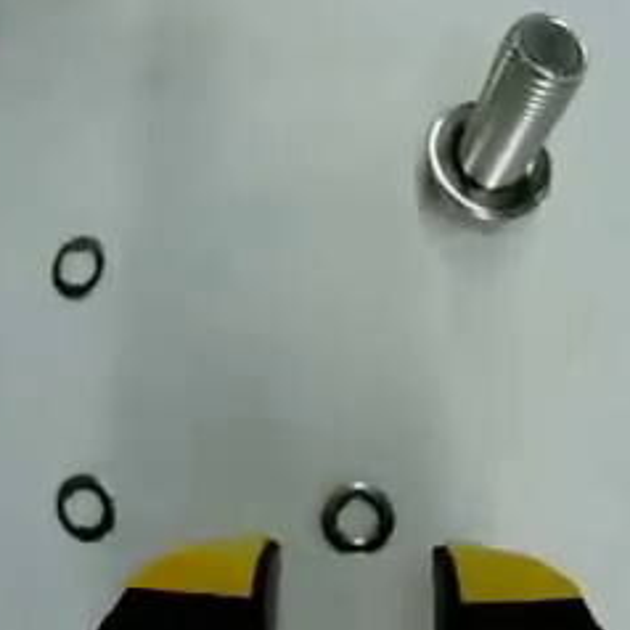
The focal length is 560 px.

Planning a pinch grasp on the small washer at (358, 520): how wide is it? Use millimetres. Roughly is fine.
19 mm
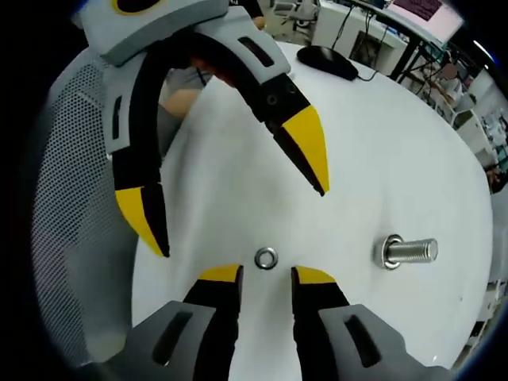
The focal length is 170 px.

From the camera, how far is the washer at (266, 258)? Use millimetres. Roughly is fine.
131 mm
